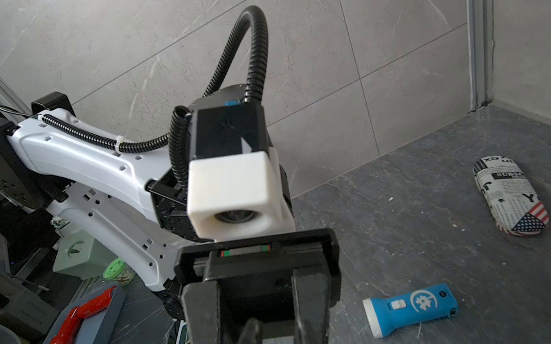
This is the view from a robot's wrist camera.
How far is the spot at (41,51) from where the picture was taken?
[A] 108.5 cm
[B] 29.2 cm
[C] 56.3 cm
[C] 56.3 cm
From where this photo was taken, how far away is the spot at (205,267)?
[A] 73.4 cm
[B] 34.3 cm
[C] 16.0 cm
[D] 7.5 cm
[C] 16.0 cm
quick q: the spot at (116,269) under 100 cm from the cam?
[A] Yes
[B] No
[A] Yes
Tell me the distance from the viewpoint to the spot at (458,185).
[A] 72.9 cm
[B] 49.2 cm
[B] 49.2 cm
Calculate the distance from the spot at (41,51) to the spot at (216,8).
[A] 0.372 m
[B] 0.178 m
[A] 0.372 m
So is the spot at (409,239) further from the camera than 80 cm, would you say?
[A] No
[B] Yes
[A] No
